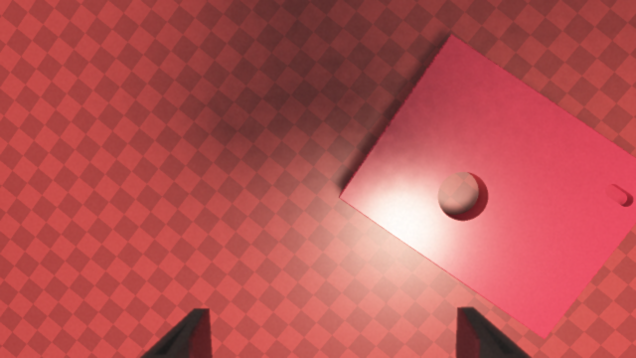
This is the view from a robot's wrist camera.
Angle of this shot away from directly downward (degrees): 7
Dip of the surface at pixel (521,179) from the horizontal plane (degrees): 0
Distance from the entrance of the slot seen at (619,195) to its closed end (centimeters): 0.7
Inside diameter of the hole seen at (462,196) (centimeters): 2.7
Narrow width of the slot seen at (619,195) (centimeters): 0.7
